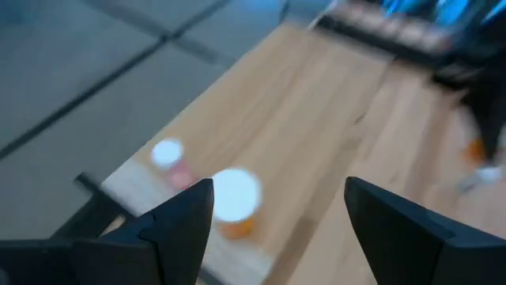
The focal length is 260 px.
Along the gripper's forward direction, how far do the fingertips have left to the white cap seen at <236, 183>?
8.8 cm ahead.

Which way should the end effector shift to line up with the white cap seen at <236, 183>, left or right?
Left, as far as I can tell.

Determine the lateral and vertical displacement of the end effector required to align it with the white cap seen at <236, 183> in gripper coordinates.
Move 2.6 cm left and 4.4 cm down.

